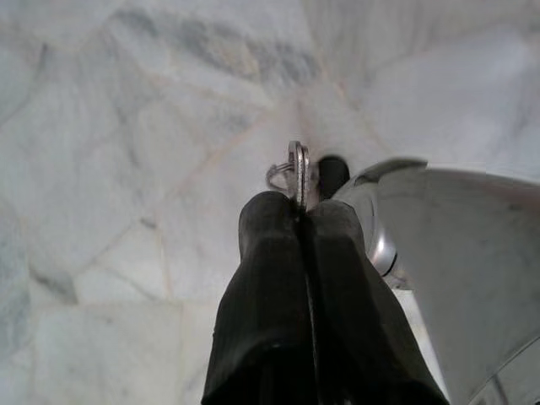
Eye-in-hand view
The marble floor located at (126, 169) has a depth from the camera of 655 millimeters.
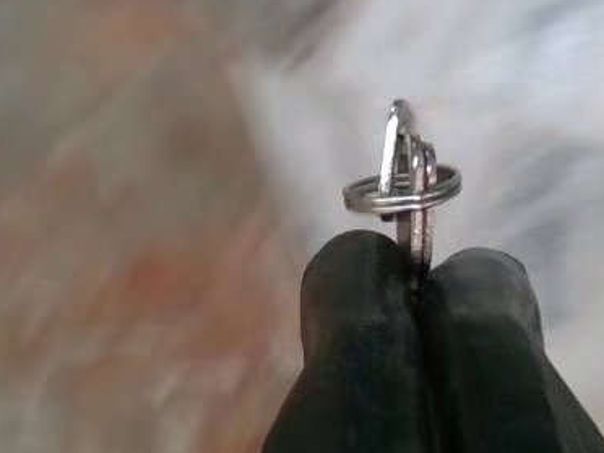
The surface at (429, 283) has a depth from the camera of 87 millimeters.
